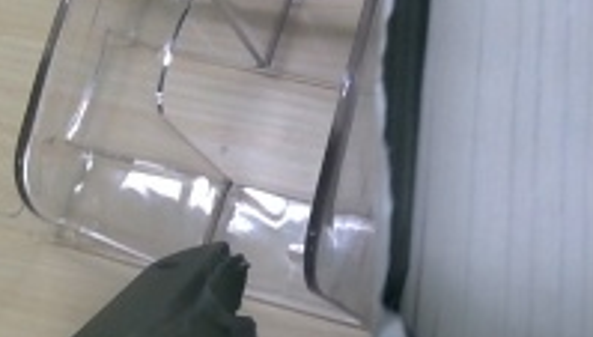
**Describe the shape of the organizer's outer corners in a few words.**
Smoothly rounded

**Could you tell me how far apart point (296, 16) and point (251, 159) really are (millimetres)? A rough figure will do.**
The 3D distance between point (296, 16) and point (251, 159) comes to 72 mm.

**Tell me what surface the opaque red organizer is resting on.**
The organizer is clear, not red; it's on pale wood.

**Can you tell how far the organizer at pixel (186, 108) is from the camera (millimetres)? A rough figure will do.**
Relative to the camera, the organizer at pixel (186, 108) sits at a depth of 318 mm.

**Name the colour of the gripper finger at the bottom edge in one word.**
Black

